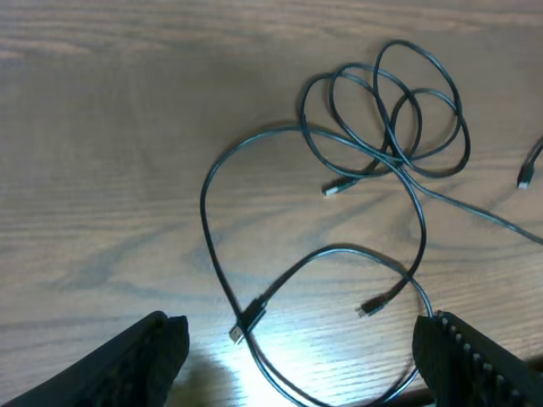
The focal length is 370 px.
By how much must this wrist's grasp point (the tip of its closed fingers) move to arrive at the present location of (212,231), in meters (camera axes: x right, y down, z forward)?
(-0.063, -0.007, 0.264)

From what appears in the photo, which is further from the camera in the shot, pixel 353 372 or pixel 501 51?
pixel 501 51

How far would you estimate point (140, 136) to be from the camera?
36.7cm

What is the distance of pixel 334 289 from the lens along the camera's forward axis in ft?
1.18

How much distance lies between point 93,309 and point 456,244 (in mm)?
362

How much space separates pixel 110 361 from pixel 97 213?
31.5cm

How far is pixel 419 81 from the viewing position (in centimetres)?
40.5

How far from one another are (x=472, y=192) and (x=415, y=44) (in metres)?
0.18

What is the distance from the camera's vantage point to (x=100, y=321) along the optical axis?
1.110 ft

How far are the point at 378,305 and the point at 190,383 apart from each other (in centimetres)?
19.0

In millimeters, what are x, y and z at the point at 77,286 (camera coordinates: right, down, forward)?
(-172, 74, 341)

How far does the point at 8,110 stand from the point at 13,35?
0.07m

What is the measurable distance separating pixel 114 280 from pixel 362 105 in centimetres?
30.3

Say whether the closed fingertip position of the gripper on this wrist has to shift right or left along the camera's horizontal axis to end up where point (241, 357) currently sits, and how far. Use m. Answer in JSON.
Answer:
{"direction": "left", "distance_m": 0.034}

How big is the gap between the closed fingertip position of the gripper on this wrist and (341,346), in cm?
28.6

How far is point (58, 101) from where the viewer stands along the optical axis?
36.5 cm

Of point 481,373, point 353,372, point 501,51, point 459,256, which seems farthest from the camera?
point 501,51

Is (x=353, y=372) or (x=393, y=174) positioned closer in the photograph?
(x=353, y=372)

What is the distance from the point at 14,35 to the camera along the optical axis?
371 mm

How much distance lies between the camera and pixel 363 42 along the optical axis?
406 mm

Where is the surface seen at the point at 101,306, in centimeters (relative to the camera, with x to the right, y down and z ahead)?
(-15.1, 9.3, 34.0)

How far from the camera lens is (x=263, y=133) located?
0.38 metres

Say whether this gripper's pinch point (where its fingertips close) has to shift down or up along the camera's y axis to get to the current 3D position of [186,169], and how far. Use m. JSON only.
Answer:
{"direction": "up", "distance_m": 0.067}

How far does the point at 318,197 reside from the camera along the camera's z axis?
374 millimetres

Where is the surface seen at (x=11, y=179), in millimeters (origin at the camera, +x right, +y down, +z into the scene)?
(-234, -22, 350)

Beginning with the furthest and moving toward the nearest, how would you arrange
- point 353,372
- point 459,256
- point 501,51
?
point 501,51 → point 459,256 → point 353,372

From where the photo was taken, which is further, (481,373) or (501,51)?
(501,51)
